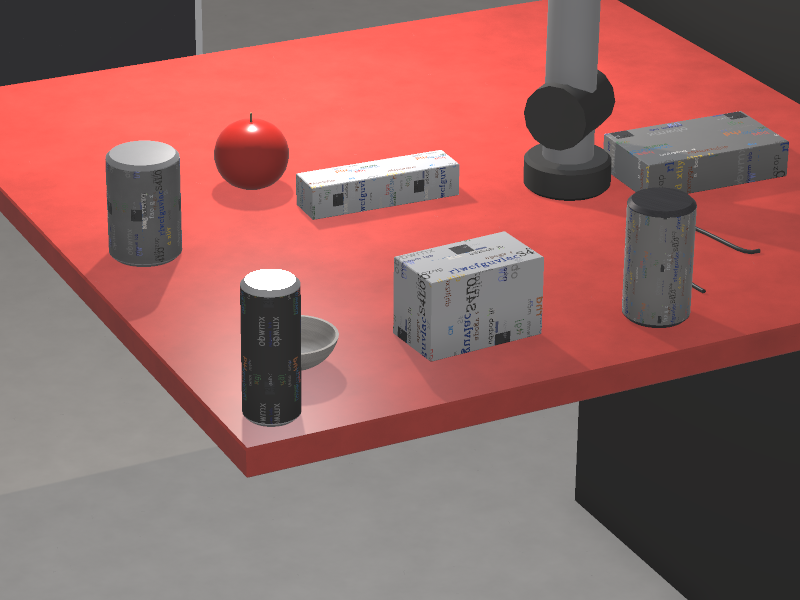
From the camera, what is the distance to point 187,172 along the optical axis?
9.627 ft

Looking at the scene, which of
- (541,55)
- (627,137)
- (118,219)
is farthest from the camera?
(541,55)

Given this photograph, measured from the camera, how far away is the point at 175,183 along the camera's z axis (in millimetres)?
2690

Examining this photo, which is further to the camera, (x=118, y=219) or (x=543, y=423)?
(x=543, y=423)

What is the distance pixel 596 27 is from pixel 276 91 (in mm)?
489

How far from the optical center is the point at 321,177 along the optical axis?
283.0 cm

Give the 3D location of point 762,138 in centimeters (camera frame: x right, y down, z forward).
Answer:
(39.3, -17.5, 292.9)

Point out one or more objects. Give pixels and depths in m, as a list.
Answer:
- box (377,184): 2.836 m

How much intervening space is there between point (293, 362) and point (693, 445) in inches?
48.29

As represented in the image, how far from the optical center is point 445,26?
3371 millimetres

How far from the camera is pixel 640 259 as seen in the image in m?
2.566

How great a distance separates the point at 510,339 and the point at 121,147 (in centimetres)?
45.1

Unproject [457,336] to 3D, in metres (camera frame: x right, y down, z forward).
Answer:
(0.054, 0.034, 2.527)

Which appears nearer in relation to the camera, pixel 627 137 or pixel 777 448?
pixel 627 137

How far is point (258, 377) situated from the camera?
2.380 m

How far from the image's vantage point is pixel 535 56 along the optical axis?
3.276 meters

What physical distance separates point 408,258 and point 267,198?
0.371m

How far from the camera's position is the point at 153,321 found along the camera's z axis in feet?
8.518
